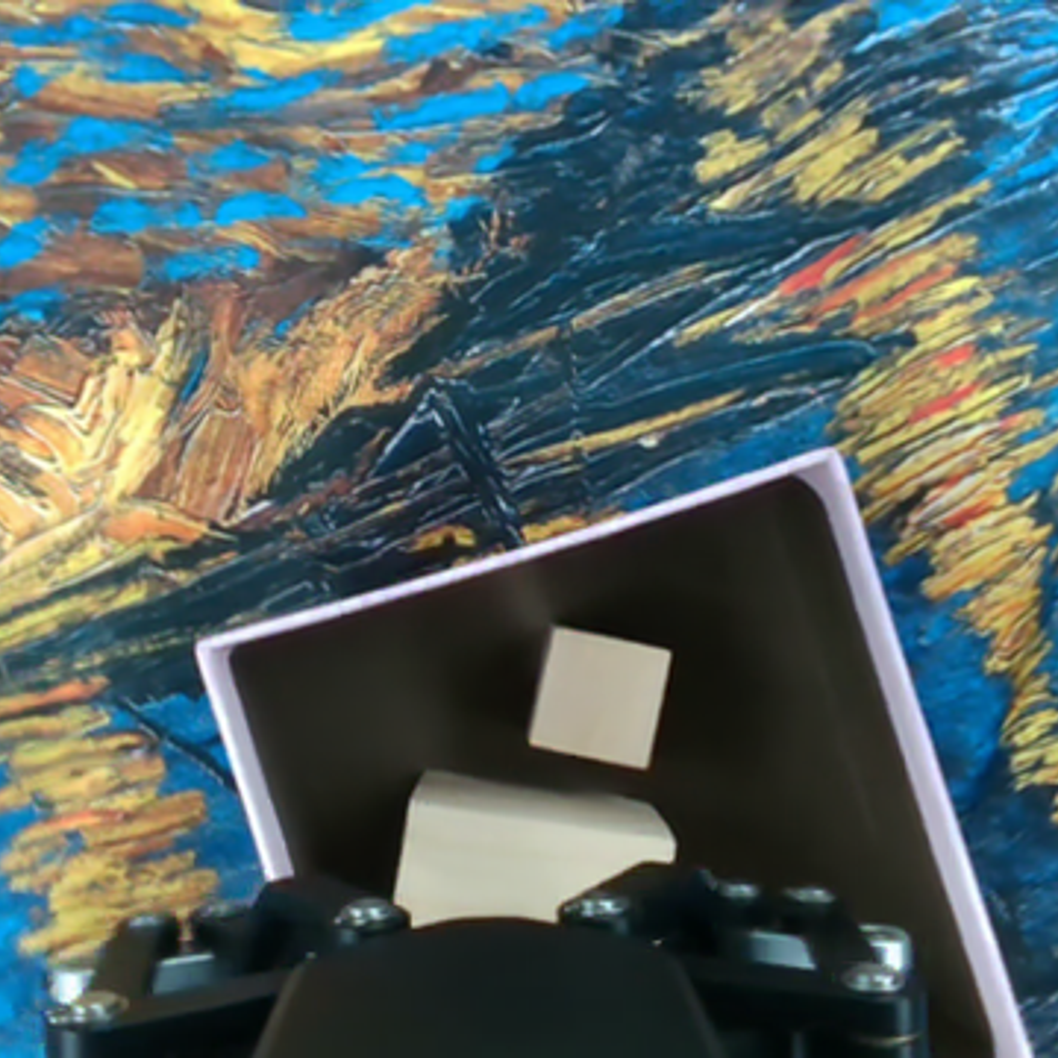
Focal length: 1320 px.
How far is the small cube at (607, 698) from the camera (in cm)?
32.7
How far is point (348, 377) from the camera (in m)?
0.356
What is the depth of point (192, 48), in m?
0.361
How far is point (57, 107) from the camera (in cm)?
36.0
